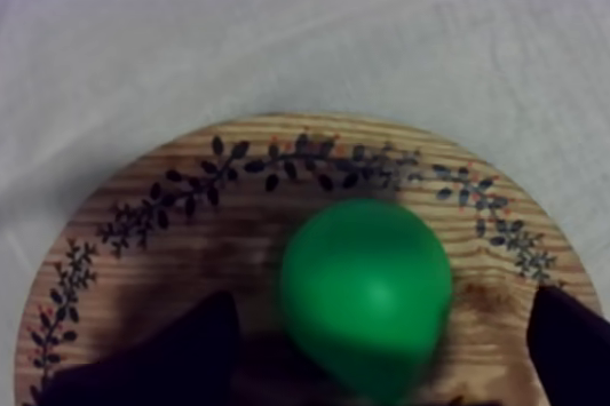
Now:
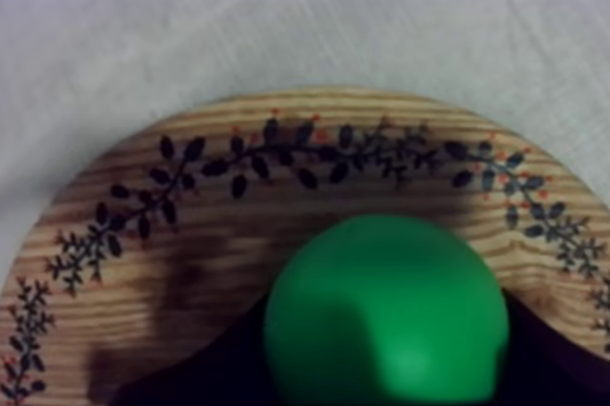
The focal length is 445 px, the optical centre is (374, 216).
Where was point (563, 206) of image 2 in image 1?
[522, 223]
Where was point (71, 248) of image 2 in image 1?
[123, 218]
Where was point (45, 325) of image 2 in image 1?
[87, 281]
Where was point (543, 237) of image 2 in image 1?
[504, 246]
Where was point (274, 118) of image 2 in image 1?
[305, 133]
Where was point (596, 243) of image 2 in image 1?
[548, 255]
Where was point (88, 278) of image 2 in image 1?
[135, 244]
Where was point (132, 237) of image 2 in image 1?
[179, 213]
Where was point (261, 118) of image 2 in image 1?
[295, 132]
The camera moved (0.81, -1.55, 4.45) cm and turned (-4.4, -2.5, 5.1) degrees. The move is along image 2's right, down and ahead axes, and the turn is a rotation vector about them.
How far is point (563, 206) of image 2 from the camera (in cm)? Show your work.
Match in image 1: (522, 223)
Lens distortion: too large to triangulate
Estimated depth ≈ 16.1 cm
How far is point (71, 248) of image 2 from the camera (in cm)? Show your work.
Match in image 1: (123, 218)
Lens distortion: too large to triangulate
Estimated depth ≈ 13.7 cm
